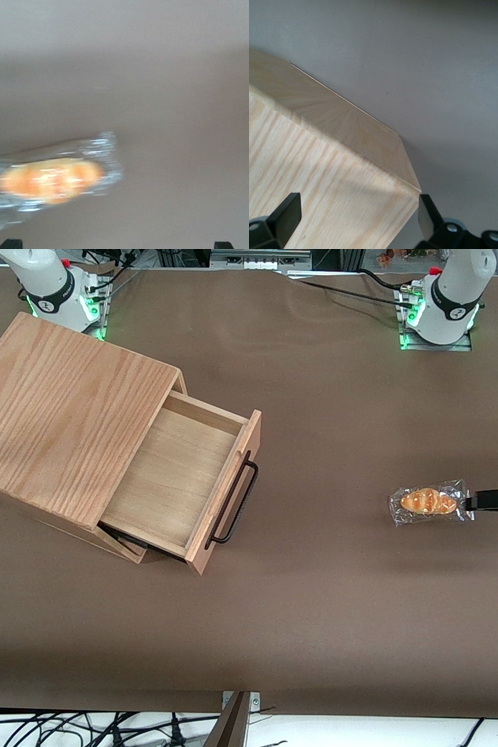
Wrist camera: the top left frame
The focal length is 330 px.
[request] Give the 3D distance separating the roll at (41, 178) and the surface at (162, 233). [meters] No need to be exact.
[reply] 0.24 metres
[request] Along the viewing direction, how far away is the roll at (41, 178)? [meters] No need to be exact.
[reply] 0.45 metres
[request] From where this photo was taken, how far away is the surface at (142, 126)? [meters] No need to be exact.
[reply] 0.49 metres
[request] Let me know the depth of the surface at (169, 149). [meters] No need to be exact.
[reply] 0.52 metres
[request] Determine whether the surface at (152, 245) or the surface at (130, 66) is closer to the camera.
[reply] The surface at (130, 66)
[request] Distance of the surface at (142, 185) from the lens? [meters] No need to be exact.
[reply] 0.52 metres
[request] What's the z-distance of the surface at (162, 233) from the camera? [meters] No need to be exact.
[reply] 0.56 metres
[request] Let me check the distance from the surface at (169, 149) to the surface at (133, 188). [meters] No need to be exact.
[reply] 0.08 metres
